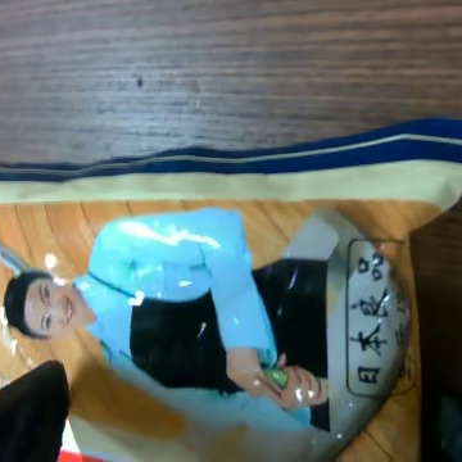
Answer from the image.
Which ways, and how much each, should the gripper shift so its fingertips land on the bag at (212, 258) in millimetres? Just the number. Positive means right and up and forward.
[-3, +35, -5]

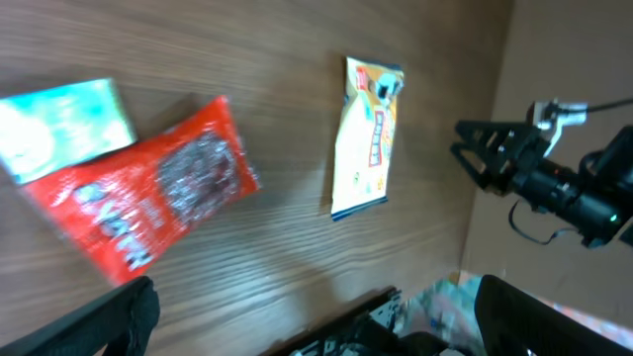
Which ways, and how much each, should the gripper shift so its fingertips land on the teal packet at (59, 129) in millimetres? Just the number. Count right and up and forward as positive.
[-176, +7, +138]

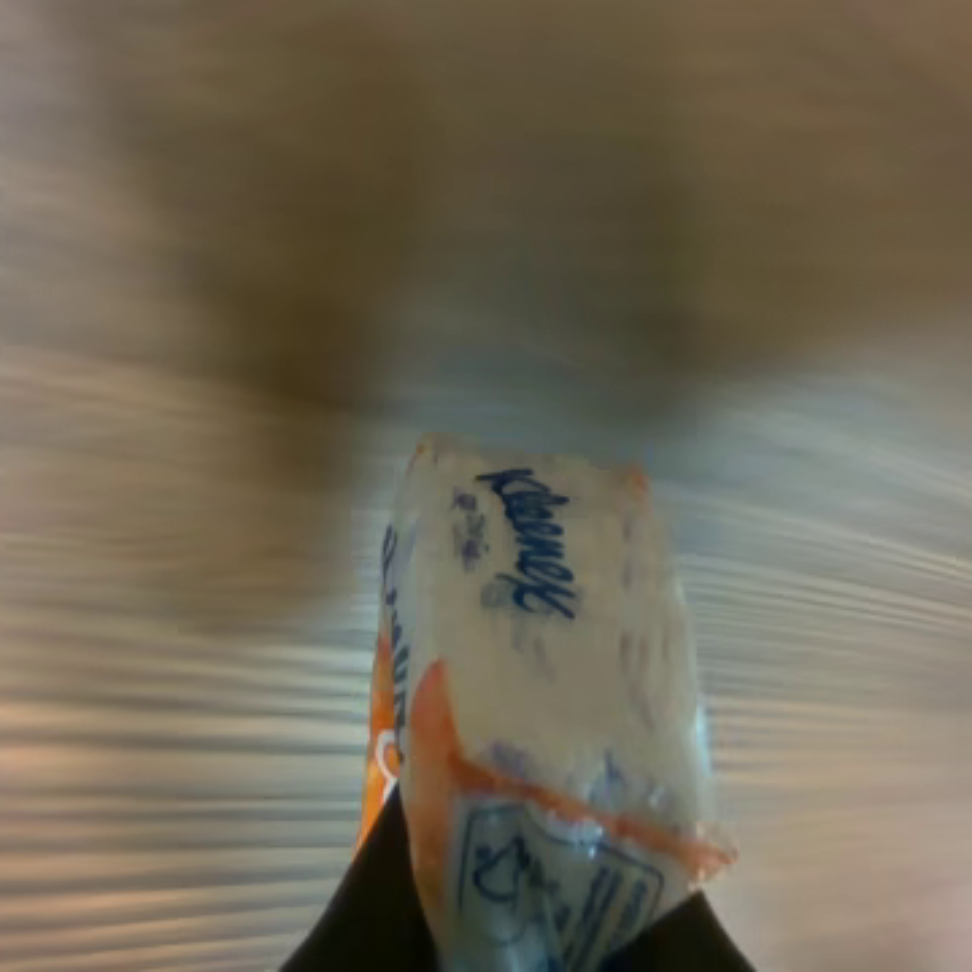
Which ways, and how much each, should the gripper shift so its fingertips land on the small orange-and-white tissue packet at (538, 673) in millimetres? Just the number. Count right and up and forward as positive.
[+2, +28, -15]

